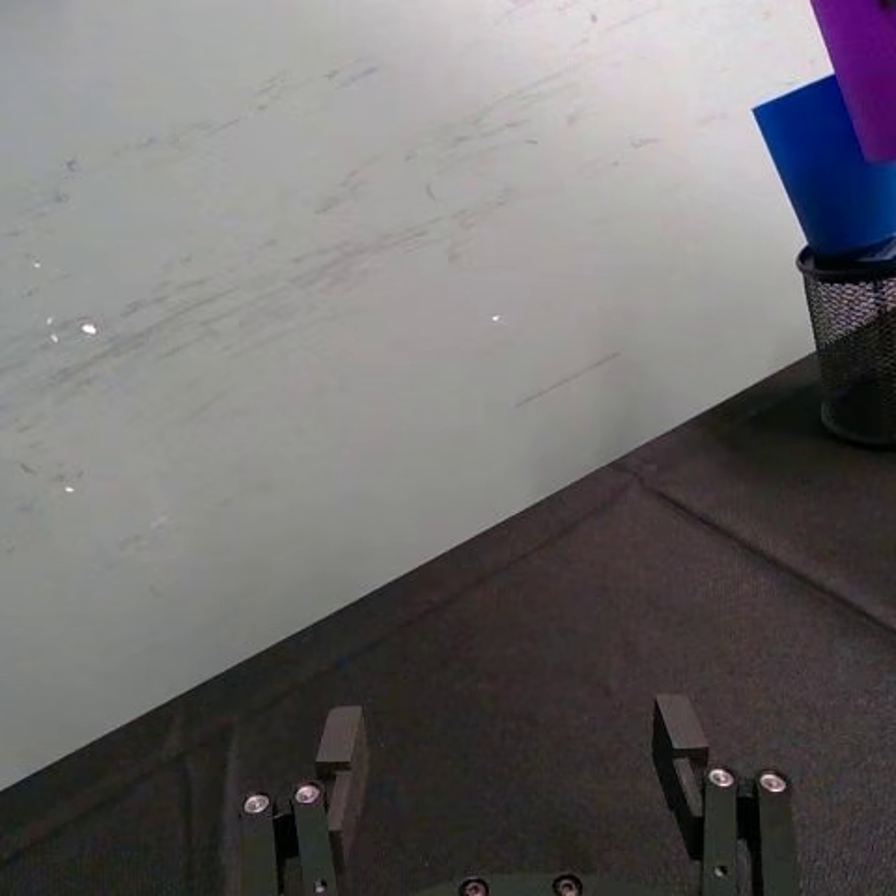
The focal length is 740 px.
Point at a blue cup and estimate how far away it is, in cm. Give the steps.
Pixel: (844, 196)
Edge pixels: (802, 87), (870, 245)
Size in pixels = sqrt((870 - 802)^2 + (245 - 87)^2) = 172 px
Actual size: about 8.2 cm
Depth = focal length * actual size / size in pixels = 740 * 8.2 / 172 = 35.3 cm
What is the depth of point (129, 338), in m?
0.605
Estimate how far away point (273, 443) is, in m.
0.667
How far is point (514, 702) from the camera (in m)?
0.319
